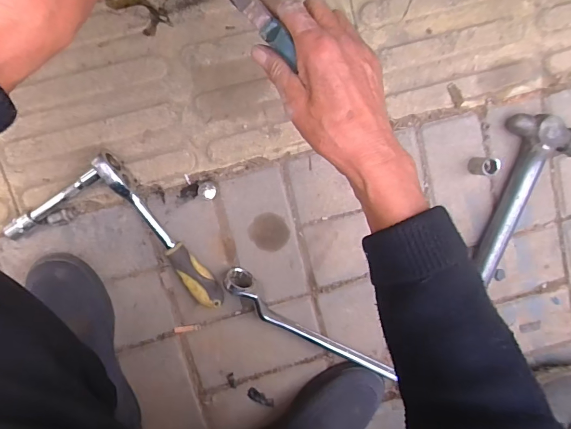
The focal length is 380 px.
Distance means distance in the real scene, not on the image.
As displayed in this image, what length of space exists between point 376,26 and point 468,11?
0.442 ft

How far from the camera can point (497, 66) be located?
1.824 ft

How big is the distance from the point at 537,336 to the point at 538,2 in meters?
0.506

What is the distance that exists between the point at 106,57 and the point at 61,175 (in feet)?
0.542

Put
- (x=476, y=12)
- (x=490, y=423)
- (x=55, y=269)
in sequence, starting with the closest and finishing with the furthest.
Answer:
1. (x=490, y=423)
2. (x=55, y=269)
3. (x=476, y=12)

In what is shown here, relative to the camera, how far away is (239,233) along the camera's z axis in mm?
546

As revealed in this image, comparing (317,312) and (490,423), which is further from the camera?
(317,312)

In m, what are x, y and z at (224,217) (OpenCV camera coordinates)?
(-0.086, 0.004, 0.540)

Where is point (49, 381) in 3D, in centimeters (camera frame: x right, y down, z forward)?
(-17.2, 12.1, 28.0)

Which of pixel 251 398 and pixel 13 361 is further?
pixel 251 398

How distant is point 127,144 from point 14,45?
0.368m

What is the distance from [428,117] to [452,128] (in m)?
0.039

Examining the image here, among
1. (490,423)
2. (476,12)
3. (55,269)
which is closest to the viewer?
(490,423)

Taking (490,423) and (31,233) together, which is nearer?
(490,423)

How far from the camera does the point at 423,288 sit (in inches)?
10.15

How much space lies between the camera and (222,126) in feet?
1.707

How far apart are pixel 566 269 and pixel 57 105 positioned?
783 mm

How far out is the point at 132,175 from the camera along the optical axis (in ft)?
1.687

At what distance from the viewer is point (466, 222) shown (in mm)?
587

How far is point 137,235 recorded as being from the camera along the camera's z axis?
1.722ft

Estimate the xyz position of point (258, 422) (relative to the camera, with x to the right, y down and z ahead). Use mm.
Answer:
(-41, 316, 583)

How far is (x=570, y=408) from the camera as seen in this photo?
1.781 ft

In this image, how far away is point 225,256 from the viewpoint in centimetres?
54.8
